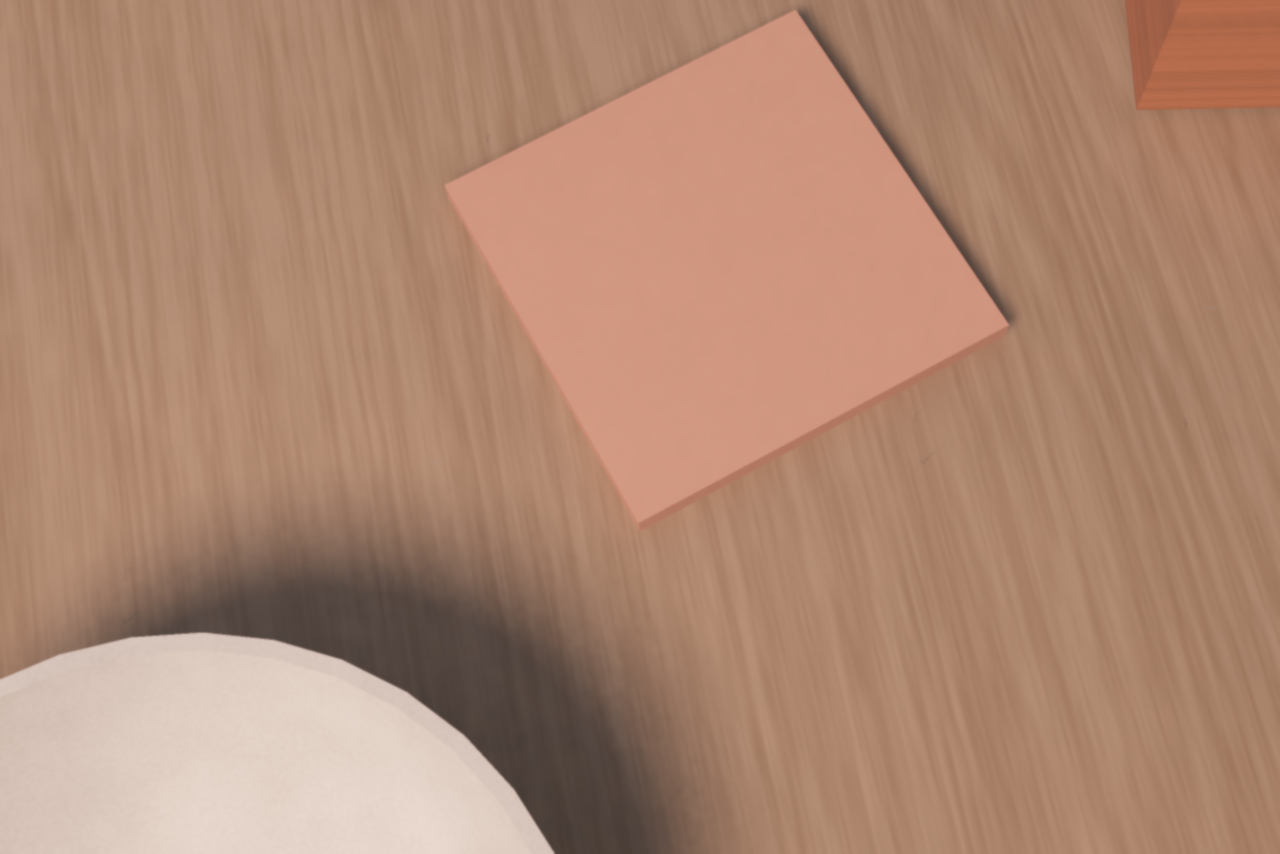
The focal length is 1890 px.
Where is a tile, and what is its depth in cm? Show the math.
Pixel: (722, 267)
Edges: (541, 358), (901, 166)
Apparent size = √((901 − 541)² + (358 − 166)²) = 408 px
True size ≈ 8.4 cm
Distance = focal length × true size ÷ apparent size = 1890 × 8.4 ÷ 408 = 38.9 cm
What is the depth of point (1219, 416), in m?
0.373
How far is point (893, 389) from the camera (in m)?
0.373
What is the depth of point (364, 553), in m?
0.370
